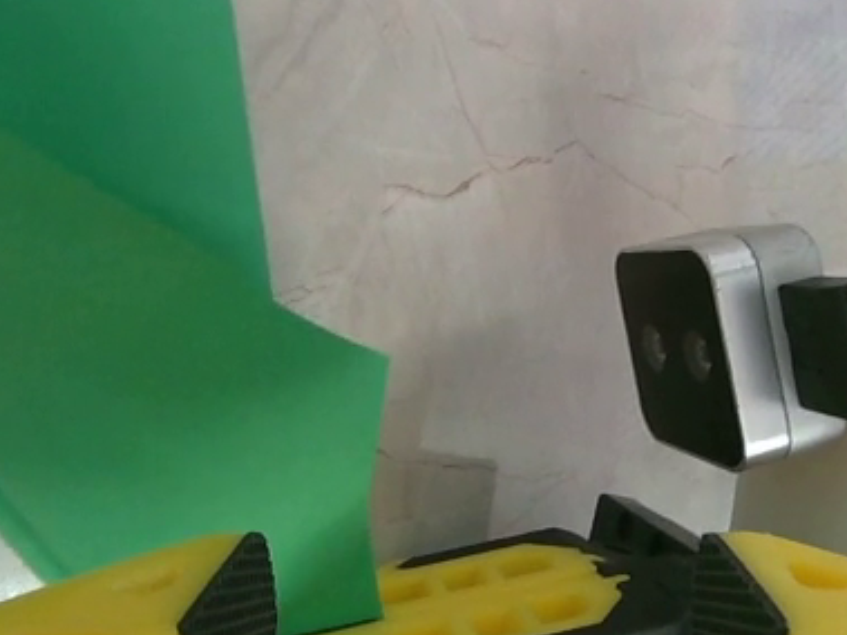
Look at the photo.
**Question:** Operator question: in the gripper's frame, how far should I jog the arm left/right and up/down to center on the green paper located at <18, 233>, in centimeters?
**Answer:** Go 6.0 centimeters to the left and 2.4 centimeters up.

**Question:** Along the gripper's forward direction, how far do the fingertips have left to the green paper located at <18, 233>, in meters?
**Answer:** 0.034 meters forward.

